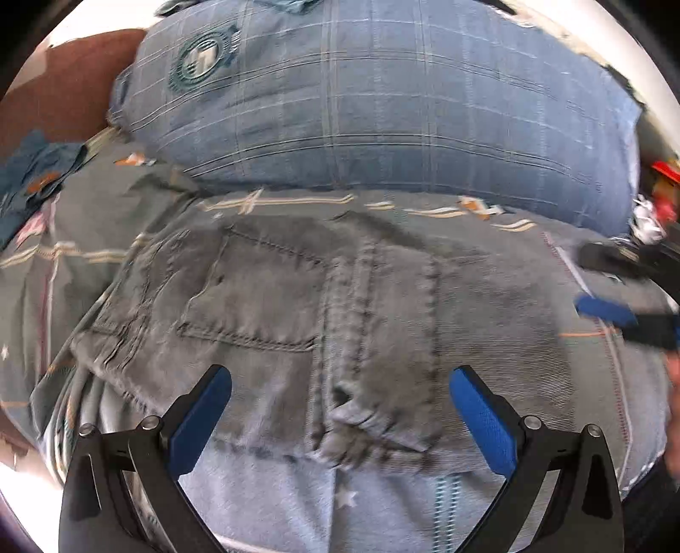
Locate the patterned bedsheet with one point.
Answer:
(85, 238)

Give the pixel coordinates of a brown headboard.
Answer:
(63, 85)

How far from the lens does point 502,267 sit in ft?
0.746

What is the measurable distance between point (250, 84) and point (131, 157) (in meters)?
0.247

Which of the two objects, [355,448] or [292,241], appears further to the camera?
[292,241]

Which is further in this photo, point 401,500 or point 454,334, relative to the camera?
point 454,334

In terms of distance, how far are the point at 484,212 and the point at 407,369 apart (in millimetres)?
319

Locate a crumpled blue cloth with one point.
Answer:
(34, 178)

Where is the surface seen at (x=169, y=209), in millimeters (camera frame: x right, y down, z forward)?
(-263, -125, 331)

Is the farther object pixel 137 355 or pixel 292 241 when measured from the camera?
pixel 292 241

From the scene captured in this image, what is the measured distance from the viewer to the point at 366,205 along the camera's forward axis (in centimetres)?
33.9

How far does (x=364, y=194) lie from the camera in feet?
1.222

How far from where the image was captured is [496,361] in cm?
16.2

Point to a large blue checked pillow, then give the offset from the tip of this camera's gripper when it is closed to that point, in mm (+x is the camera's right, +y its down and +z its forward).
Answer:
(382,106), offset (66, -310, 187)

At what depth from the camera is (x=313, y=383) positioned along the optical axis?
14.8cm

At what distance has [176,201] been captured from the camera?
348 millimetres

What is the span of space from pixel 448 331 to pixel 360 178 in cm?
30.3

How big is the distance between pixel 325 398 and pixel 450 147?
0.403m

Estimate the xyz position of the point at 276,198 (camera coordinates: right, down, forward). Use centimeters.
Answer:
(-9.5, -13.9, 37.4)

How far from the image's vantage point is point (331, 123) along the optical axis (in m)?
0.336

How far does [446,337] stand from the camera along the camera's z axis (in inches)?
6.89
